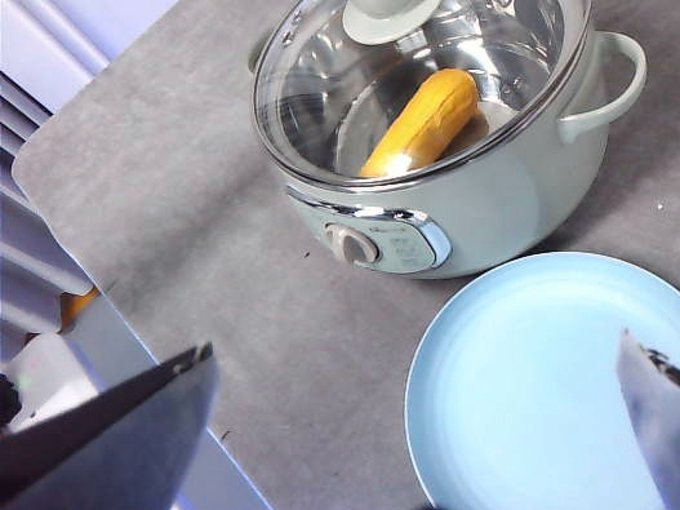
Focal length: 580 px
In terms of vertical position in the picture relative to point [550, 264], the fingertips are further down.
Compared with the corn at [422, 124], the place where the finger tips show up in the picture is lower.
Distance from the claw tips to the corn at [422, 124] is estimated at 31.1 centimeters.
